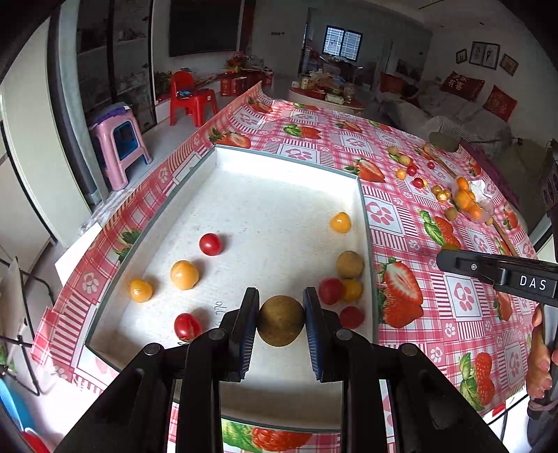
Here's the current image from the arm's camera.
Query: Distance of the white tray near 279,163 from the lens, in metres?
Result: 0.282 metres.
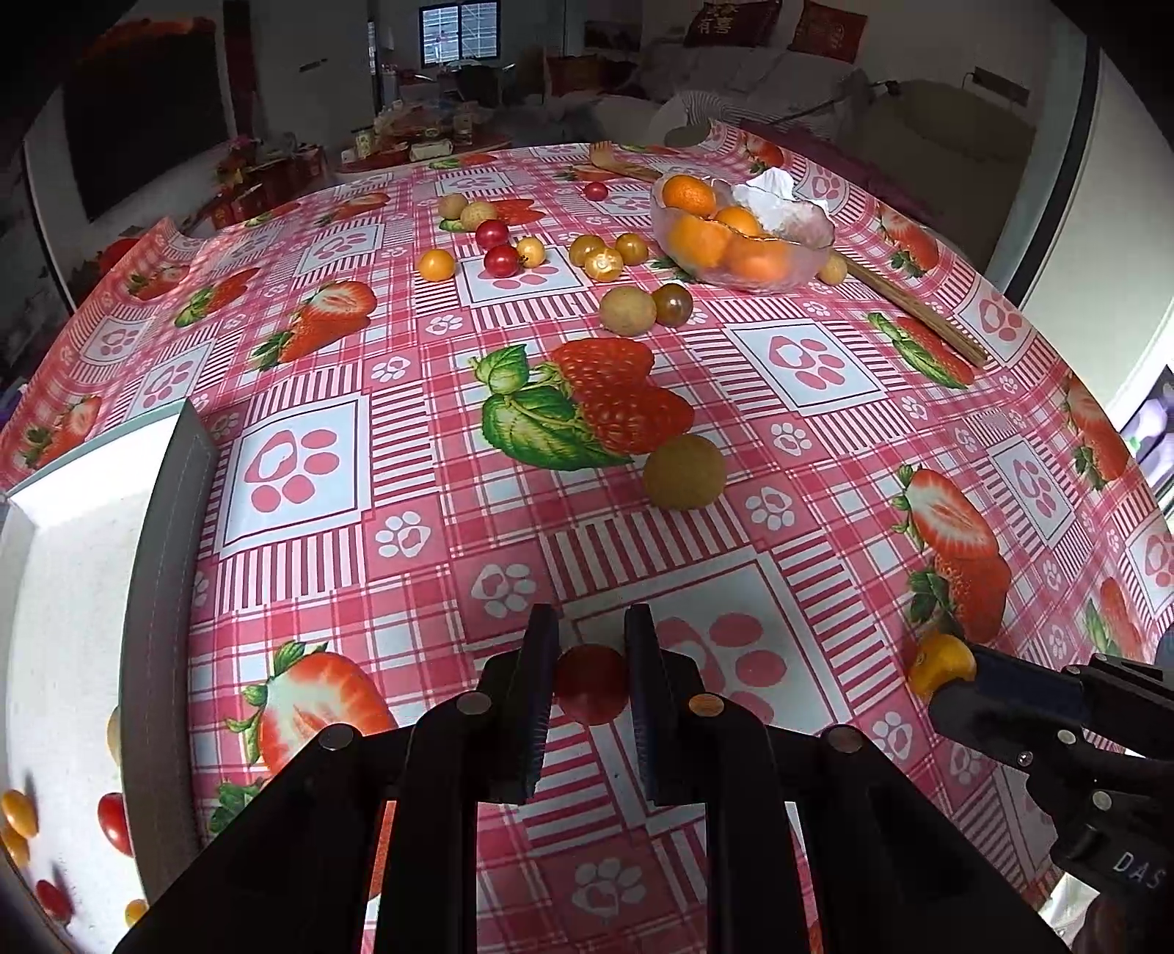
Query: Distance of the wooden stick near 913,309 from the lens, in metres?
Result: 0.259 metres.
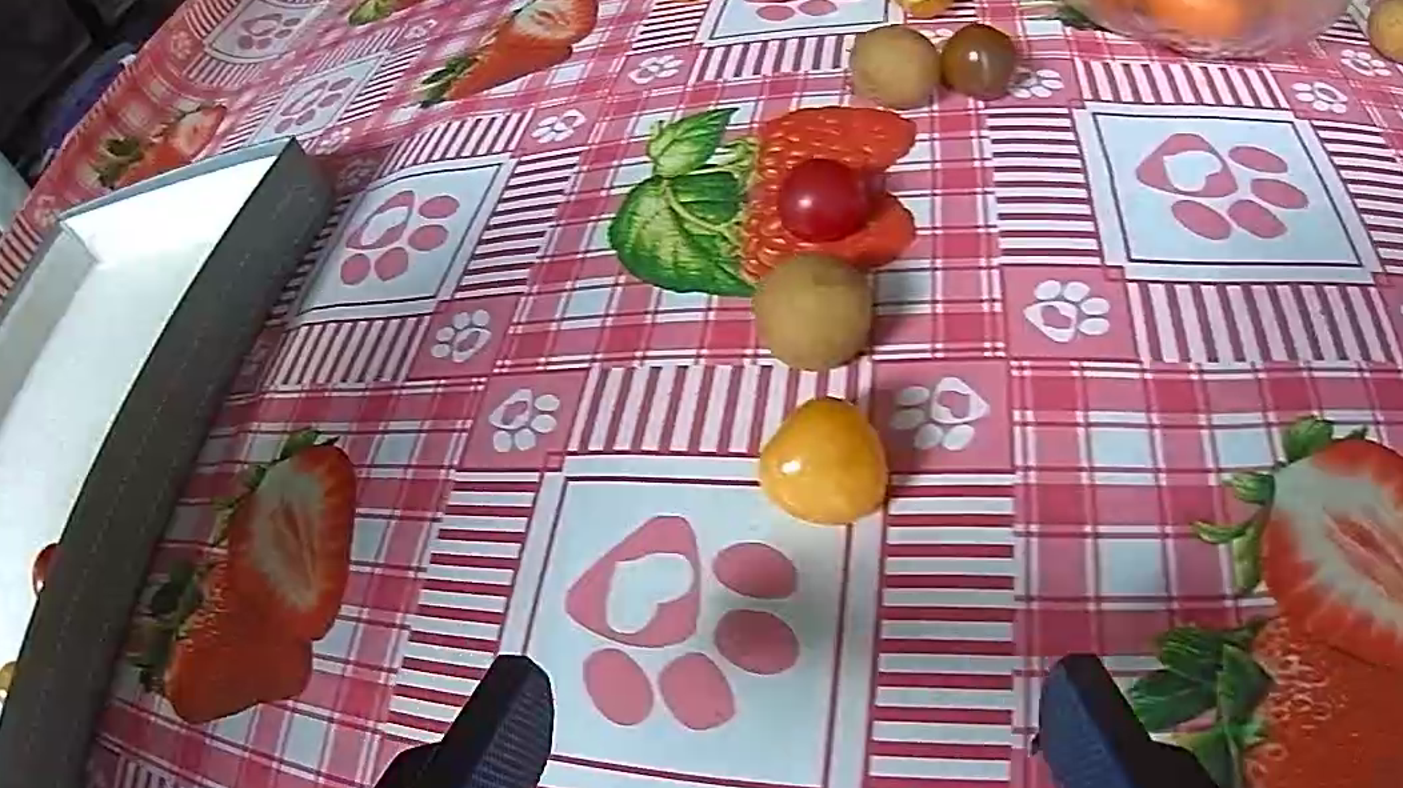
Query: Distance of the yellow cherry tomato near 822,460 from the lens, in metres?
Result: 0.147 metres.
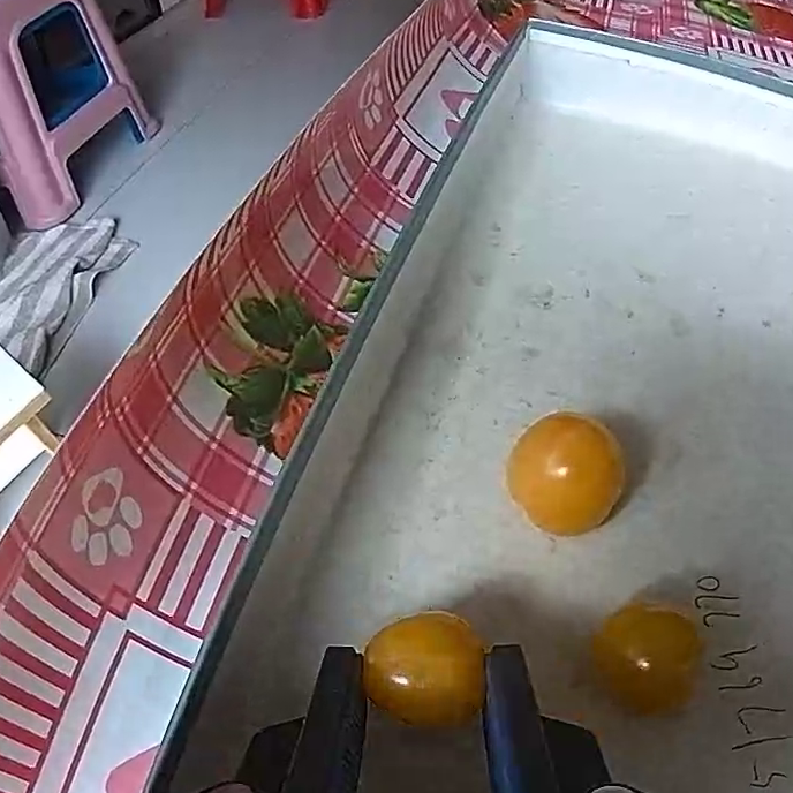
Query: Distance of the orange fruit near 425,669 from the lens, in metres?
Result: 0.112 metres.
